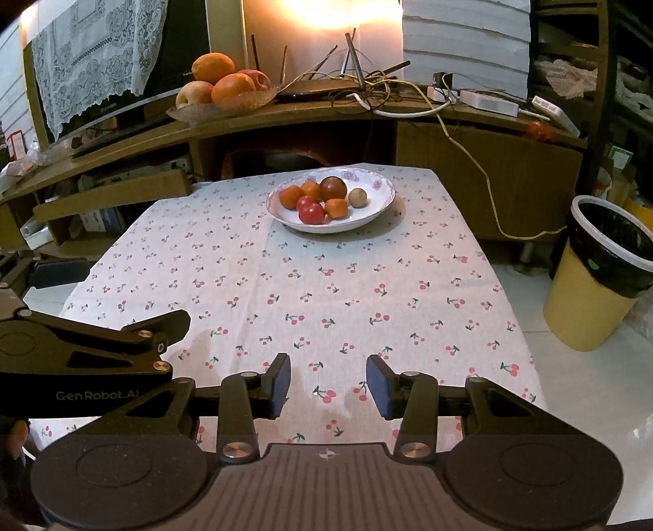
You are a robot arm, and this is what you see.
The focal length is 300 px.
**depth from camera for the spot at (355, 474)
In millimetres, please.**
I'd estimate 49mm.

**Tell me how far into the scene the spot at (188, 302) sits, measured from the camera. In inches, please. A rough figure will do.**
I'd say 12in.

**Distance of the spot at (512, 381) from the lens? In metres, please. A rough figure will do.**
0.20m.

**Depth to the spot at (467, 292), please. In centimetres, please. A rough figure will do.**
The spot at (467, 292) sits about 28cm away.

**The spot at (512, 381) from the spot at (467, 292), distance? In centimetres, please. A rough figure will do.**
11cm

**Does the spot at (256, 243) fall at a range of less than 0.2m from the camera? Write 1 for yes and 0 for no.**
0

